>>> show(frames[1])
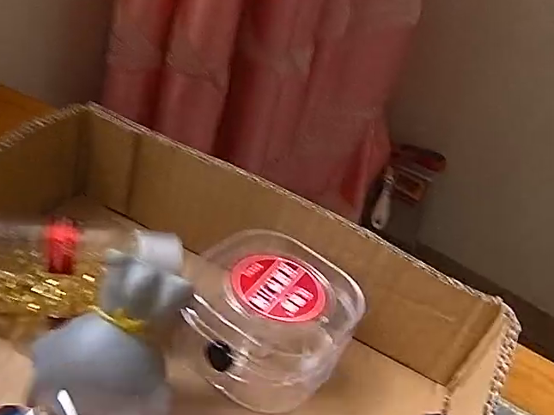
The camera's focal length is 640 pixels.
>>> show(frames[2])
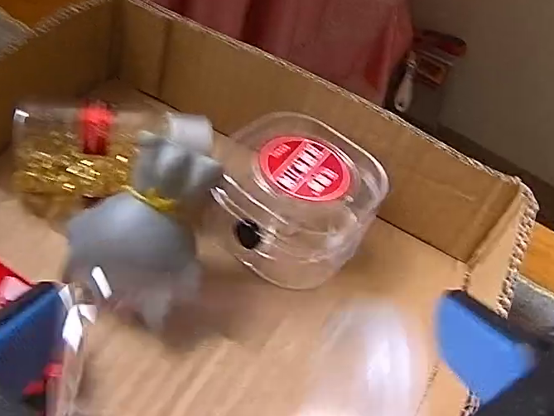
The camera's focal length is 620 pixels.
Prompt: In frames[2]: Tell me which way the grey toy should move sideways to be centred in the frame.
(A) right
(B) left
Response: A

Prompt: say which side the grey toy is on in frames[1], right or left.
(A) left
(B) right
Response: A

